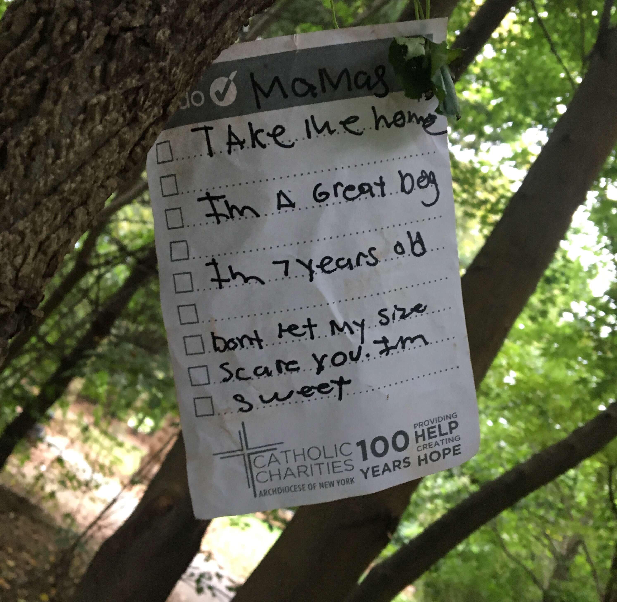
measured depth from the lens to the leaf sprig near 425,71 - 268 mm
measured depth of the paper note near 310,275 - 283 mm
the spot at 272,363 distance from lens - 286 mm
